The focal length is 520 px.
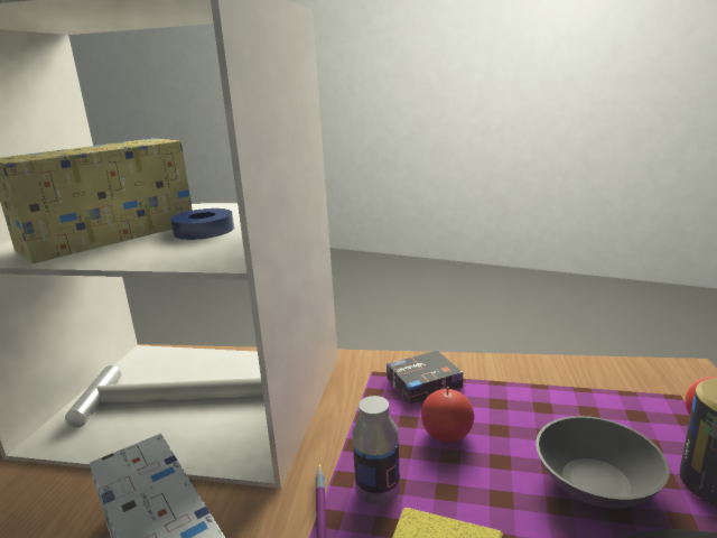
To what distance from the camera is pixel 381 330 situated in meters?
2.62

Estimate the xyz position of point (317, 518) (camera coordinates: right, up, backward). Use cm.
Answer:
(-4.0, -24.6, -51.7)

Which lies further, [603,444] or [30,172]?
[603,444]

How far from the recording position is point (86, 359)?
0.77 metres

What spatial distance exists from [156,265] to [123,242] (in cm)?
10.9

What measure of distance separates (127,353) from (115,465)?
387mm

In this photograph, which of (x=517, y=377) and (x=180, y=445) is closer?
(x=180, y=445)

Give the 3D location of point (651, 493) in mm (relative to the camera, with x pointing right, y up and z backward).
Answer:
(271, -208, -485)

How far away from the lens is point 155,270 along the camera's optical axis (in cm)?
50.4

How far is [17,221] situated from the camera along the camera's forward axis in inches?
21.21

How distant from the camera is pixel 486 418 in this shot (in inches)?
26.14

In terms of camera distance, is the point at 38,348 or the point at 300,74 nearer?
the point at 300,74

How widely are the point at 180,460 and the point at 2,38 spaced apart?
538 mm

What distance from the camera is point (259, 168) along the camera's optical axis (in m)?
0.49

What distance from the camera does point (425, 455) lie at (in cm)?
60.6

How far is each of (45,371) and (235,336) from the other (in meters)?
1.96

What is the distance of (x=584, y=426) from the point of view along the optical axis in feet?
1.95
